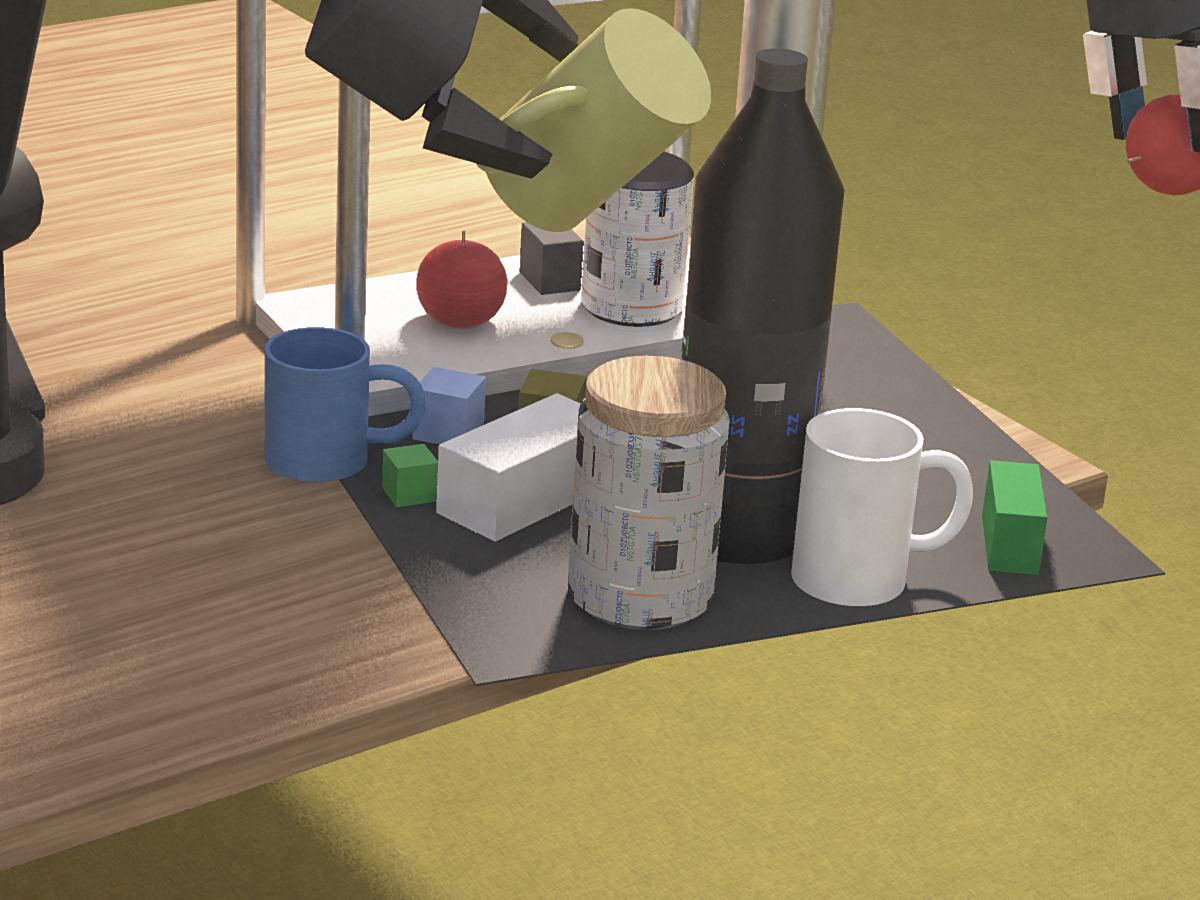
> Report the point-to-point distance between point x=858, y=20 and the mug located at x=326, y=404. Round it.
It's about 11 feet.
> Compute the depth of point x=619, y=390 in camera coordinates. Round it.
Point x=619, y=390 sits about 5 feet away.
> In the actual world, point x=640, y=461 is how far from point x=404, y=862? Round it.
About 3 feet apart.
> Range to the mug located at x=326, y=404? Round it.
Somewhere near 6 feet.
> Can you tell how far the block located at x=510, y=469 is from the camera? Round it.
It's 5 feet away.
